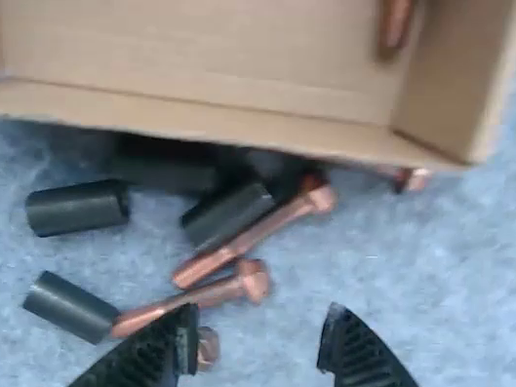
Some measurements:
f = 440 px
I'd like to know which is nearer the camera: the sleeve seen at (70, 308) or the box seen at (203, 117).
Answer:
the box
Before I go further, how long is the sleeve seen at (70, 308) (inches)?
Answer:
~1.4 in
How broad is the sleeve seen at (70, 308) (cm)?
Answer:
~1.8 cm
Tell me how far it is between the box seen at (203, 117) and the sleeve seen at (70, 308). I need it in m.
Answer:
~0.096 m
